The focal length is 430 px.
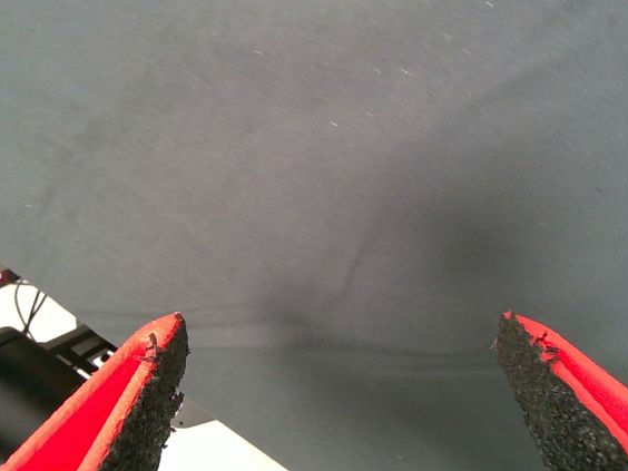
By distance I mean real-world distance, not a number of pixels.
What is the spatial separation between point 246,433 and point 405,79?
0.153m

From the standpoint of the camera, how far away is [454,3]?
0.416 ft

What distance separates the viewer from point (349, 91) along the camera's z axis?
0.456 ft

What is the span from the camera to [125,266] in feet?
0.567

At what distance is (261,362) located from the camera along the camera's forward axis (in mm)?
172

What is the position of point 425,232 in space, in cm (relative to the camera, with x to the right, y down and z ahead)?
(3.8, -0.1, 14.6)

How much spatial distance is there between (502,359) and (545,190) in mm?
65

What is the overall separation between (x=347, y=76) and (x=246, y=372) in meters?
0.120

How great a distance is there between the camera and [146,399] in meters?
0.071

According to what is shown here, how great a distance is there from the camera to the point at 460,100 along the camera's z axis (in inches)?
5.26

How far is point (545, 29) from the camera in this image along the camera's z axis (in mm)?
124

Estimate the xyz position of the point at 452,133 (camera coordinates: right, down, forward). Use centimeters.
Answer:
(4.4, -3.3, 13.6)

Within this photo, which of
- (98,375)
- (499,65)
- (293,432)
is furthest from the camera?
(293,432)

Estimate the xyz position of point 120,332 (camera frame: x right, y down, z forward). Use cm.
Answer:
(-8.2, 4.1, 18.1)

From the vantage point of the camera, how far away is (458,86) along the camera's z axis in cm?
13.3

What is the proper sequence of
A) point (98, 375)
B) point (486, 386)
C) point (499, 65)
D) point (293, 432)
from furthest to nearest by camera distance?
point (293, 432) > point (486, 386) > point (499, 65) > point (98, 375)

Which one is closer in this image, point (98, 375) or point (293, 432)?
point (98, 375)

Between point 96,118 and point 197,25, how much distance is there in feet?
0.174

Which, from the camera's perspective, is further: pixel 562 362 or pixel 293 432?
pixel 293 432

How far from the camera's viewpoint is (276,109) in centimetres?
14.5

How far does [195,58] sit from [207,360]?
4.59 inches

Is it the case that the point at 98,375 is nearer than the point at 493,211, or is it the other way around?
the point at 98,375

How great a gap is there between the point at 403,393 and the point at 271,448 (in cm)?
6.3
